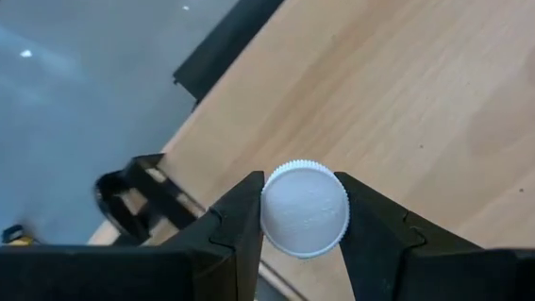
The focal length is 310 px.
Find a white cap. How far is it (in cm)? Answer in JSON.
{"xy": [304, 195], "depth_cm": 8.5}
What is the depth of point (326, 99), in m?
0.169
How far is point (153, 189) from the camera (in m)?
0.150
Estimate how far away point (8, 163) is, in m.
0.684
